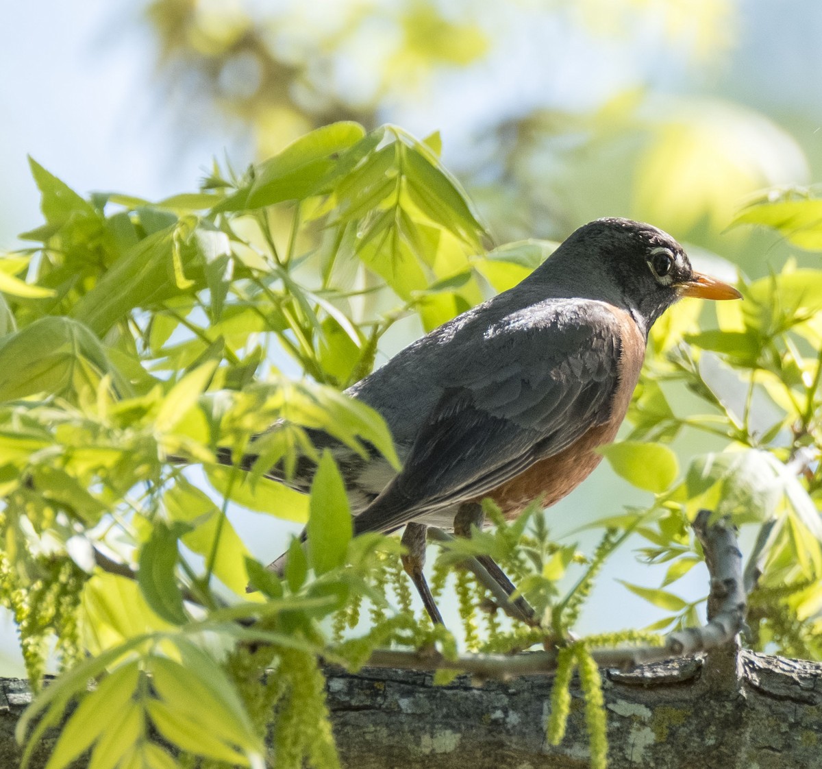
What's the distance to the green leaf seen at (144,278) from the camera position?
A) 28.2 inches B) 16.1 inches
B)
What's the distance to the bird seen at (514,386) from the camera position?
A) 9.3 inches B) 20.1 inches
B)
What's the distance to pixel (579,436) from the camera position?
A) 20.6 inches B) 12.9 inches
A)
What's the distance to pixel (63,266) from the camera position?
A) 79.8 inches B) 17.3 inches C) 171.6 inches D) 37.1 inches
B)
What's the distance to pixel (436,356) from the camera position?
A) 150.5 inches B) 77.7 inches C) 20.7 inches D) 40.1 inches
C)
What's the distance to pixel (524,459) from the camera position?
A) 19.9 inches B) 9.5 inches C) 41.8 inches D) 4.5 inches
A)
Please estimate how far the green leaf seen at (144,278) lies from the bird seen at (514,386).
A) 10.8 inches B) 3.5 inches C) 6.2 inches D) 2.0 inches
C)
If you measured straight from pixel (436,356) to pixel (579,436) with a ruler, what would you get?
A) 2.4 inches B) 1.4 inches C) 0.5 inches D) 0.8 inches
A)
